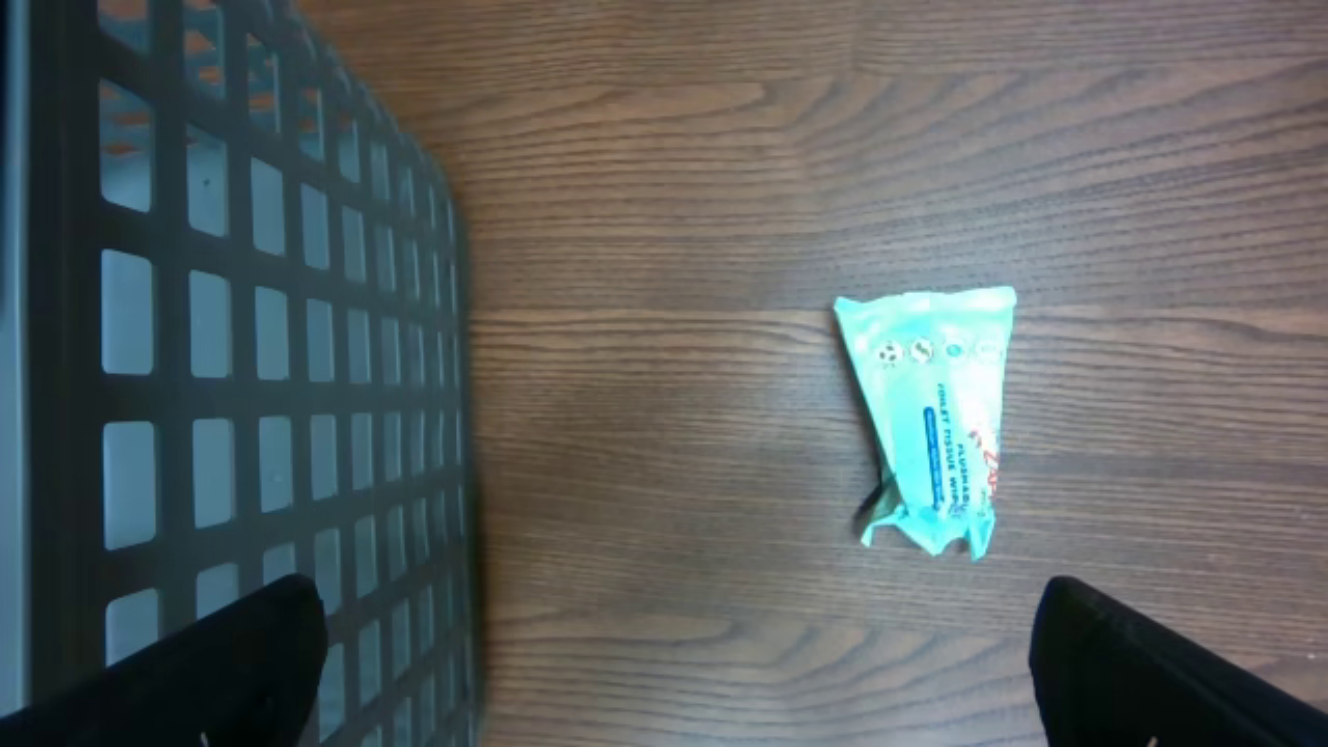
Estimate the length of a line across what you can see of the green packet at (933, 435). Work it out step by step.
Real size ~ 12.6 cm
Edge pixels: (924, 294), (942, 549)
Size in pixels = sqrt((942 - 924)**2 + (549 - 294)**2) = 256 px
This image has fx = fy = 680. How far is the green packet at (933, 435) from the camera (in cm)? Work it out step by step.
Distance = focal length * real size / size in pixels = 680 * 12.6 / 256 = 33.5 cm
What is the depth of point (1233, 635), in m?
0.317
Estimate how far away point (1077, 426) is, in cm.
33.0
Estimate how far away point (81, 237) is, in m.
0.131
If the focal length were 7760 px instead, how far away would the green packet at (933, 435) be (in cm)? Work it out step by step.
Distance = focal length * real size / size in pixels = 7760 * 12.6 / 256 = 381.9 cm
